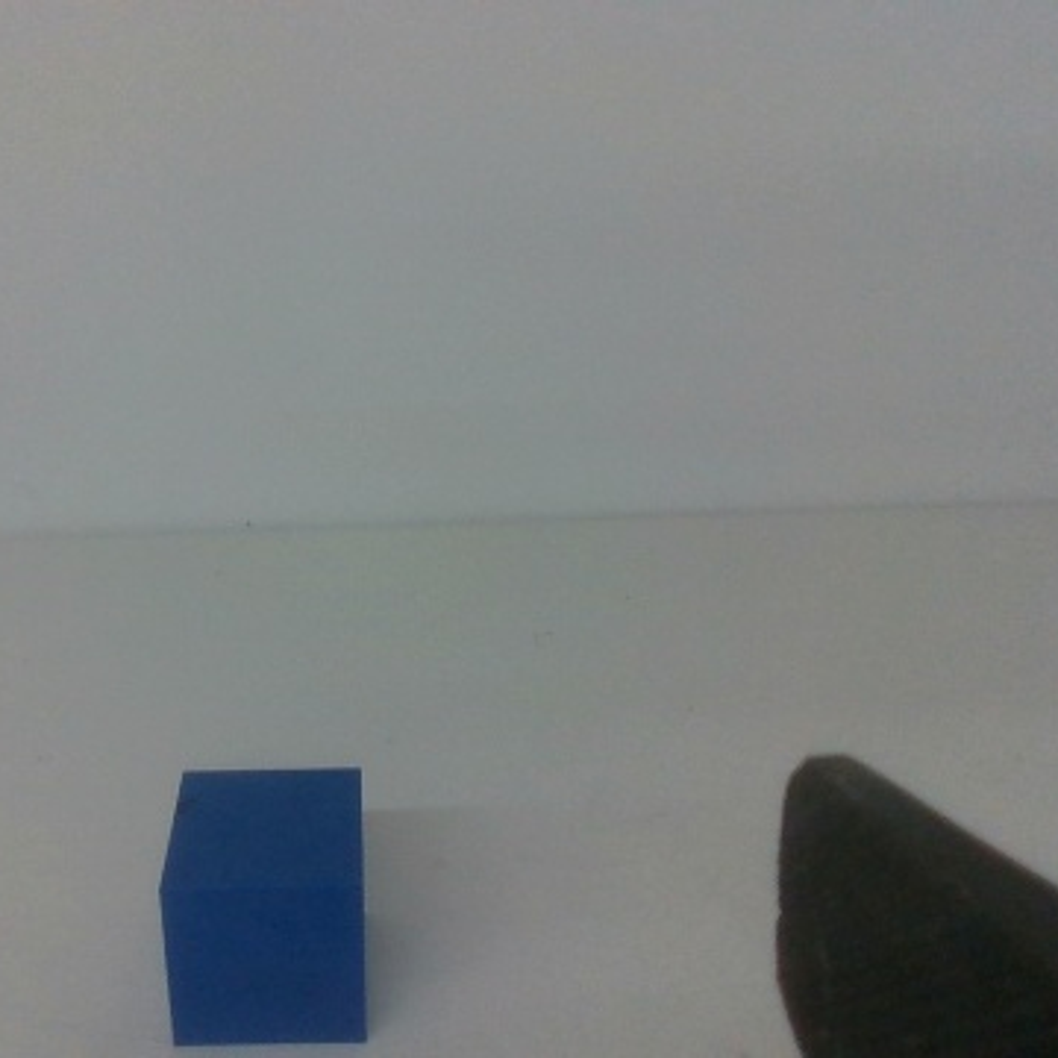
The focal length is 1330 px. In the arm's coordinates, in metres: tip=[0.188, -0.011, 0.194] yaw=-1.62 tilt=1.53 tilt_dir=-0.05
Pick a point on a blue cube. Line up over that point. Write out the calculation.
Blue cube: at (271, 903)
Going straight down, the gripper lands: below the picture
Gap right in the picture ≈ -0.022 m
Gap up in the picture ≈ 0.161 m
Picture right, in the arm's axes = (cos(yaw), sin(yaw)) = (cos(-1.62), sin(-1.62)) = (-0.049, -0.999)
Picture up, in the arm's axes = (-sin(yaw), cos(yaw)) = (0.999, -0.049)
Move = gap right × picture right + gap up × picture up = -0.022 × (-0.049, -0.999) + 0.161 × (0.999, -0.049) = (0.162, 0.014) m
Goal = tip + move = (0.188, -0.011) + (0.162, 0.014) = (0.350, 0.003) m
Distance to move = √(0.162² + 0.014²) = 0.163 m
Lined up to begin with (within 0.02 m)? 0.163 ≥ 0.02, so no
